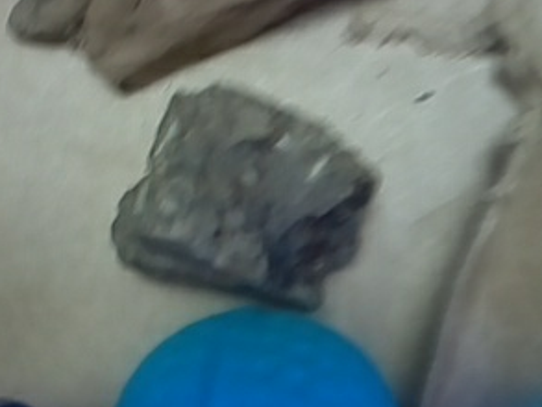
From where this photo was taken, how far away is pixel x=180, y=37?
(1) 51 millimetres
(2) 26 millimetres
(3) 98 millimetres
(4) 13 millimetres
3

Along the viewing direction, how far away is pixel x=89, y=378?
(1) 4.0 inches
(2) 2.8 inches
1

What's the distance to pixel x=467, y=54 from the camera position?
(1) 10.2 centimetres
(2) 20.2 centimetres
1

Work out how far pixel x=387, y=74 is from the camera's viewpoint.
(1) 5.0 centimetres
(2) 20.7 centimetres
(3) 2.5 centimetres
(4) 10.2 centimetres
4

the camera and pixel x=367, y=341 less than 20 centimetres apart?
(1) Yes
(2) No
1

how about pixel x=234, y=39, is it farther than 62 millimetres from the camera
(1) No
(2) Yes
2

